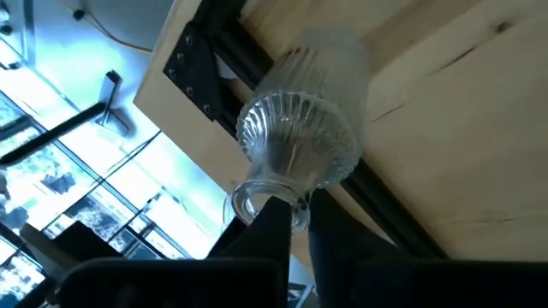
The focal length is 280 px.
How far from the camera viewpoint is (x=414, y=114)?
0.185 metres

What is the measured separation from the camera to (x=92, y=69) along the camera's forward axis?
178.5cm

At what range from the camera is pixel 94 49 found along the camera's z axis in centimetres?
164.2

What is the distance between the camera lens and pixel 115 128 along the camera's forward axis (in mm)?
2140

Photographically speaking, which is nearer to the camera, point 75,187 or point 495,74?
point 495,74

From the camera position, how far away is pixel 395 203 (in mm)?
231

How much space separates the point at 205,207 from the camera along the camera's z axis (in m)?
2.249

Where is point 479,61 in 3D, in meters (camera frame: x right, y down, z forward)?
(0.112, -0.052, 0.150)

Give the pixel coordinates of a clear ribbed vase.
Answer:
(299, 136)

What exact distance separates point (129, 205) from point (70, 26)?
1.799m

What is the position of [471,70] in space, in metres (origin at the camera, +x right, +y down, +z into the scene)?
(0.110, -0.048, 0.155)

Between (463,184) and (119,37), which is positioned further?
(119,37)

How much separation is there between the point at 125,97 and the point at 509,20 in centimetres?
202.6

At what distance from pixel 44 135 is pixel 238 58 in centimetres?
210.7

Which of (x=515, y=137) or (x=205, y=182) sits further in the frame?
(x=205, y=182)

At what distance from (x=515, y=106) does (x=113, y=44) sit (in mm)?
1827

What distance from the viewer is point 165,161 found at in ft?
6.834

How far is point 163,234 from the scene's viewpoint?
9.456ft
